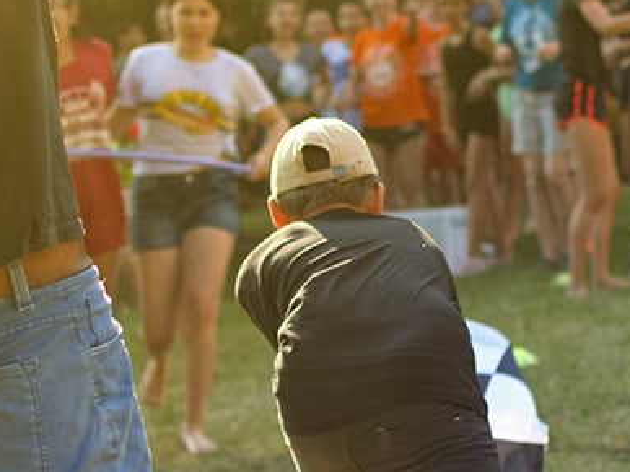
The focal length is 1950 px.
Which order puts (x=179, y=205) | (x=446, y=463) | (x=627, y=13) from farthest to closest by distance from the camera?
1. (x=627, y=13)
2. (x=179, y=205)
3. (x=446, y=463)

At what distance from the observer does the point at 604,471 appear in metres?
6.99

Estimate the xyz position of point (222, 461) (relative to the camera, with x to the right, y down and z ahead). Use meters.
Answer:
(-0.36, 0.89, 7.86)

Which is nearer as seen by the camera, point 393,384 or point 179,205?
point 393,384

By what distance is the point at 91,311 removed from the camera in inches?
101

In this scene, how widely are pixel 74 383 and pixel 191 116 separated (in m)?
5.46

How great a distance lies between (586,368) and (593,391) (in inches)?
23.1

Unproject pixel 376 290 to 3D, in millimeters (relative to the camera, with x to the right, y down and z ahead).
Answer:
(124, 108, 3915)

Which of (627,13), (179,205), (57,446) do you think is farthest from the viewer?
(627,13)

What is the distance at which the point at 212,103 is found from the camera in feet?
26.1

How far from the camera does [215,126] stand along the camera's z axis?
26.1ft

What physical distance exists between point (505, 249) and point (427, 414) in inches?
410

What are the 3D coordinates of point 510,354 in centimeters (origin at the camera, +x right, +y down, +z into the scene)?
(53, 32, 533)

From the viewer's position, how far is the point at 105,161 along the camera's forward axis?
820cm

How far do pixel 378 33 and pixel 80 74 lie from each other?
18.0ft

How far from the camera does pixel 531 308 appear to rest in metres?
11.4

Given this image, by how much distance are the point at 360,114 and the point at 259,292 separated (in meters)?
9.89

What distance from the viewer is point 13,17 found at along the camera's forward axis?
249 centimetres

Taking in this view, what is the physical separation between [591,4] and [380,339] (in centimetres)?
809

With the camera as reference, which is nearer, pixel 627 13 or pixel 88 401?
pixel 88 401

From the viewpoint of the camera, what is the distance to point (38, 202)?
2.50 metres

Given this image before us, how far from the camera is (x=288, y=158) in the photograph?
4.19 metres
